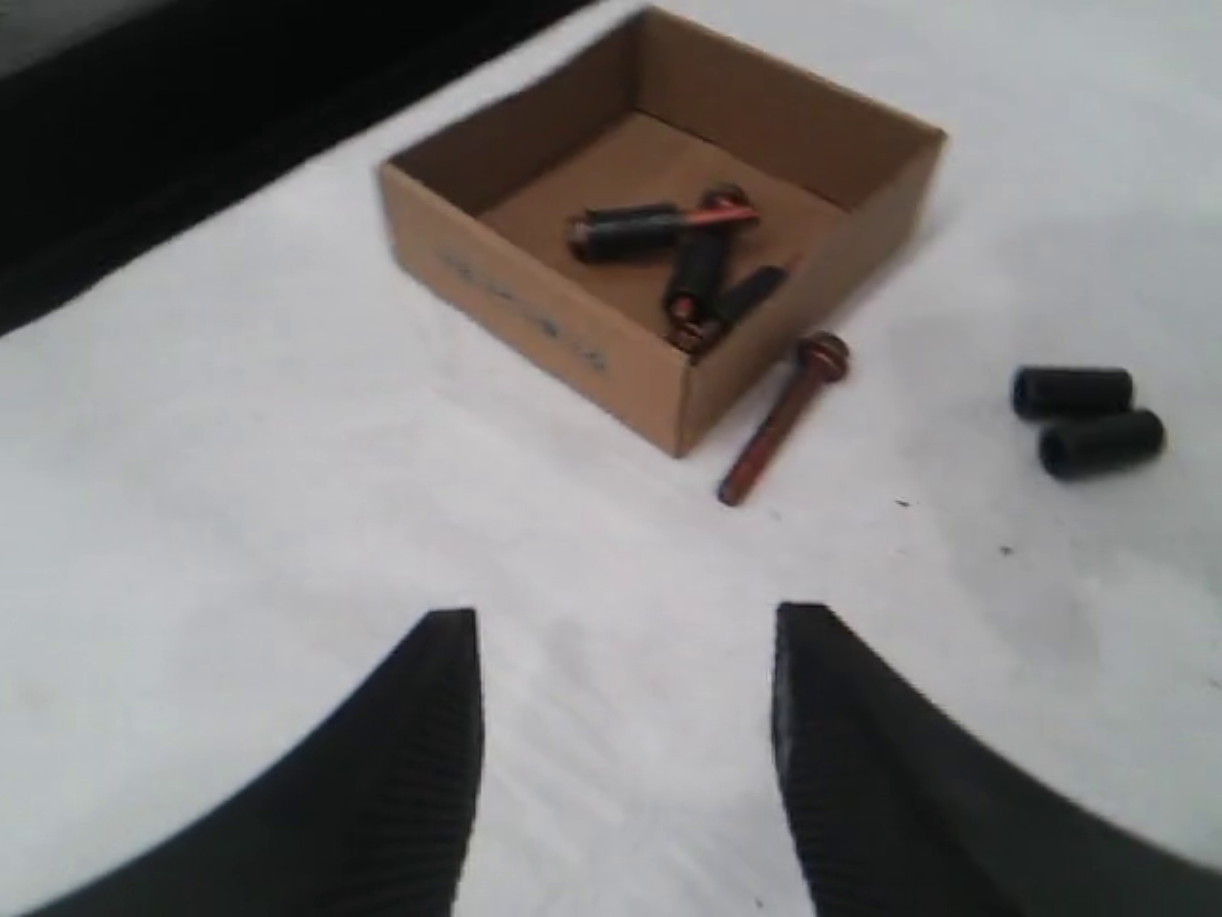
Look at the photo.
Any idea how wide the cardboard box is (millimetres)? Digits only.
152
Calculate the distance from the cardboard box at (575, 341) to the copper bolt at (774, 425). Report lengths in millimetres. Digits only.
73
